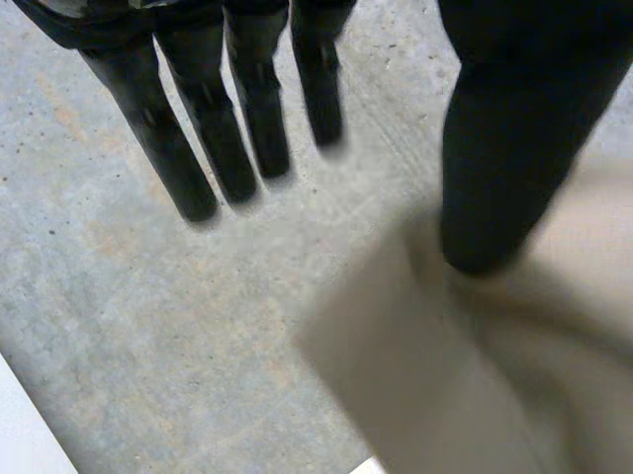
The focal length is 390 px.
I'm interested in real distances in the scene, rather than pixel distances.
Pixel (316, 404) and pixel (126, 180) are 38.1cm apart.
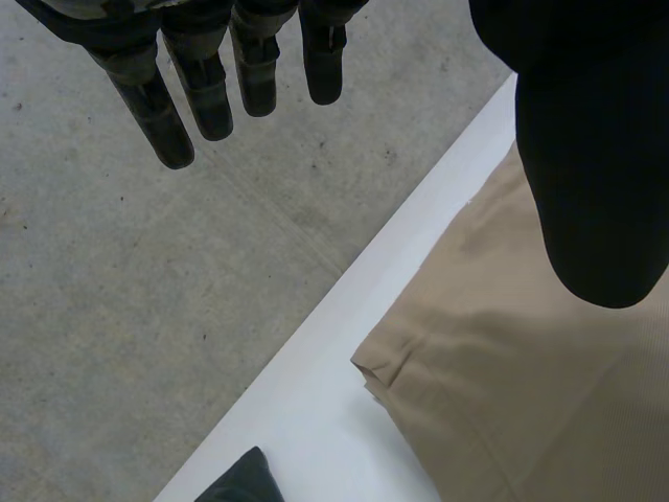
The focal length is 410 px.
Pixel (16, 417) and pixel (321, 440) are 45.6cm apart.
